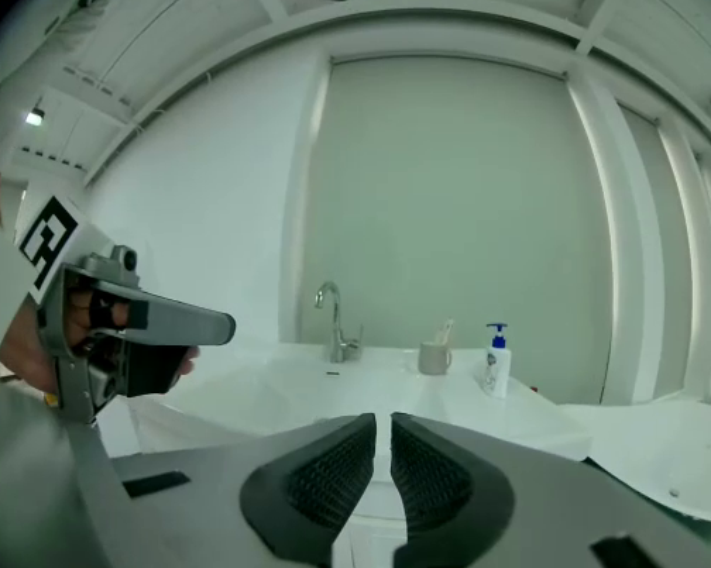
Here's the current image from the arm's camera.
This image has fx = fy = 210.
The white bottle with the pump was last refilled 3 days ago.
<question>Based on this photo, what's the distance between the counter at (399, 381) and the faucet at (335, 319), in cm? Don't use digits.</question>
<answer>twenty-nine centimetres</answer>
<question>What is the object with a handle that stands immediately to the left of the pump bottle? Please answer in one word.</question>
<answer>Cup</answer>
<question>does the counter at (399, 381) sit closer to the lens than the faucet at (335, 319) does
Return a boolean.</question>
<answer>true</answer>
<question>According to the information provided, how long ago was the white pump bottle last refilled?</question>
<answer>3 days ago</answer>
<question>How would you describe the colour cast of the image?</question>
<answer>Slightly greenish</answer>
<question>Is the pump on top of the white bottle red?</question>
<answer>No, the pump on top of the white bottle is blue.</answer>
